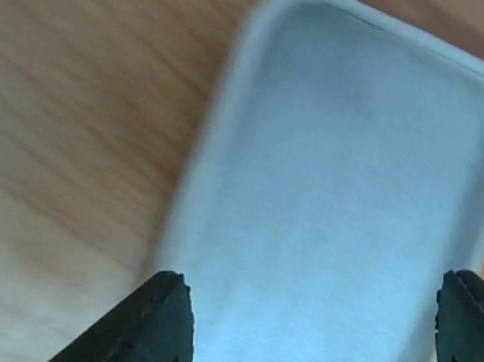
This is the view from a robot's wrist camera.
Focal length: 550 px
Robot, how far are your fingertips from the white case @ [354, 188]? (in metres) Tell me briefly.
Around 0.044 m, I'd say.

